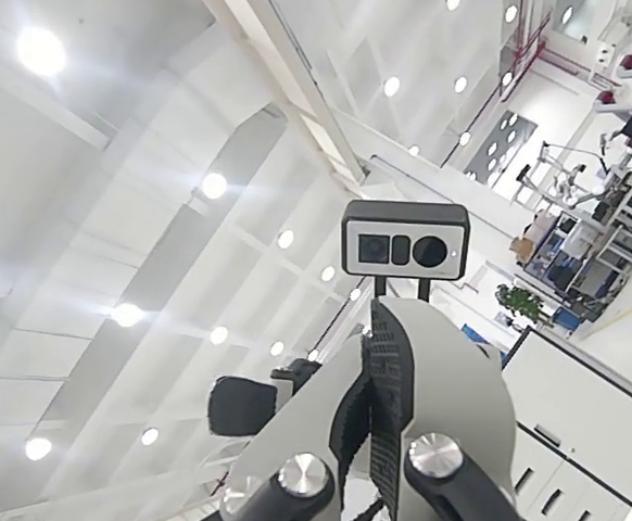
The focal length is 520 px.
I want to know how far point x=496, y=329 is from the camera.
Roughly 5889 mm
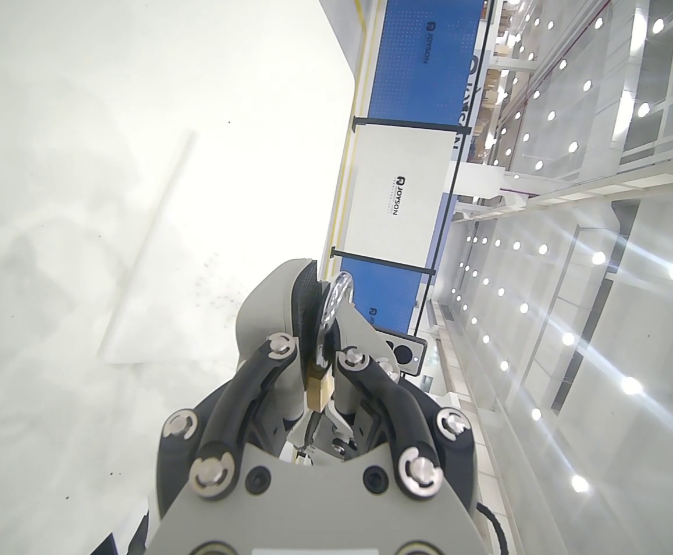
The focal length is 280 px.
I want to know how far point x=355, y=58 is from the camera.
Roughly 2460 mm
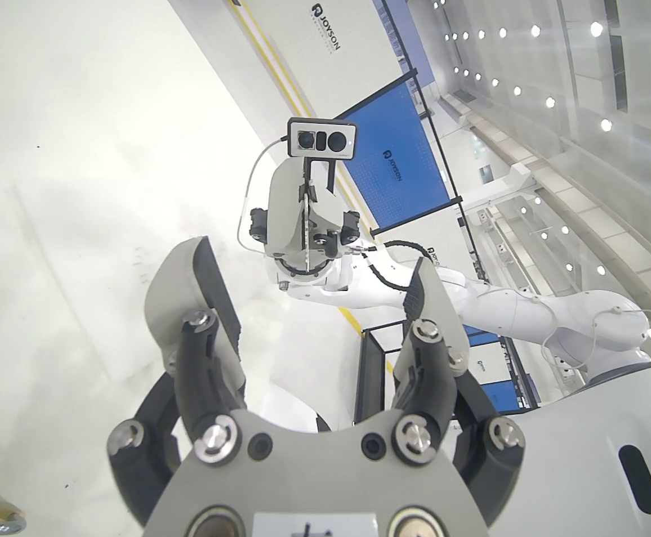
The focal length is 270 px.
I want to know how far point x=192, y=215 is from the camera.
Roughly 372 mm
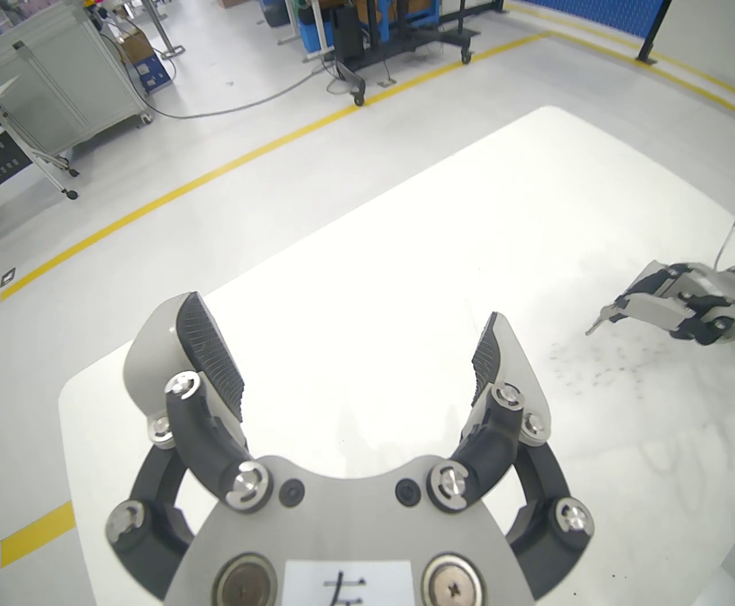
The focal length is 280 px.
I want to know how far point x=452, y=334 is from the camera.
Roughly 333 mm
